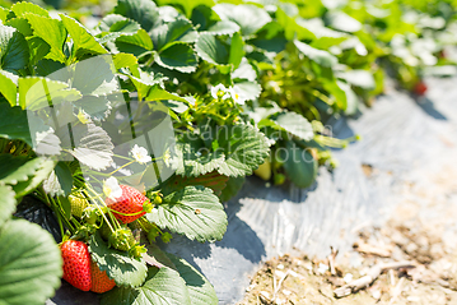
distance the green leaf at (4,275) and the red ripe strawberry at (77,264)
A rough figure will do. Approximately 0.09 meters.
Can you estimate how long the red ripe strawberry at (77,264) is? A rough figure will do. It comes to about 0.04 meters.
